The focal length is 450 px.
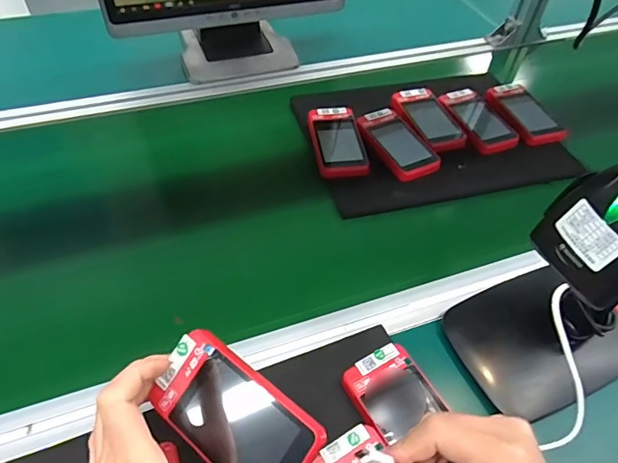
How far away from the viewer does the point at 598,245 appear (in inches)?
10.56

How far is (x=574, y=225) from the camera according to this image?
280 millimetres

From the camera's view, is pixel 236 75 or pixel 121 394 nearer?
pixel 121 394

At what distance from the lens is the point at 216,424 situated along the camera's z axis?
1.146 ft

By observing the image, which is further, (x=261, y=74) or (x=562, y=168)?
(x=261, y=74)

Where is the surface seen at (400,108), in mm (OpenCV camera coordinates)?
(131, -176, 644)

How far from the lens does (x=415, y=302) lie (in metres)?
0.464

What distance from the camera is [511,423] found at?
0.273 meters

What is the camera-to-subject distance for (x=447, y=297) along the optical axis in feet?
1.490

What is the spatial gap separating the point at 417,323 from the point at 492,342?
73 mm

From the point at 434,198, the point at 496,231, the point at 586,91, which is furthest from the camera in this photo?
the point at 586,91

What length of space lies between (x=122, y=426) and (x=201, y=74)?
0.576 m

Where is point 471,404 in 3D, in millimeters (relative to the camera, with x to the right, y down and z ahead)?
(148, 157, 410)

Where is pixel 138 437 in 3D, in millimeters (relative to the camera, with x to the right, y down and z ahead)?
(-97, 118, 258)

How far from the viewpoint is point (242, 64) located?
73.4 cm

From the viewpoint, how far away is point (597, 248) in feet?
0.882

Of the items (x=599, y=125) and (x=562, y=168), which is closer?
(x=562, y=168)

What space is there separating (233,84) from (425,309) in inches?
18.62

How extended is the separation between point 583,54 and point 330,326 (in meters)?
0.716

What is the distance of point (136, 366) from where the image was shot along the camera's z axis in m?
0.277

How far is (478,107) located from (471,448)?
1.782ft

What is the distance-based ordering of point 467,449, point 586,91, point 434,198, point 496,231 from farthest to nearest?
point 586,91, point 496,231, point 434,198, point 467,449

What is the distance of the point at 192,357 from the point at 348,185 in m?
0.318
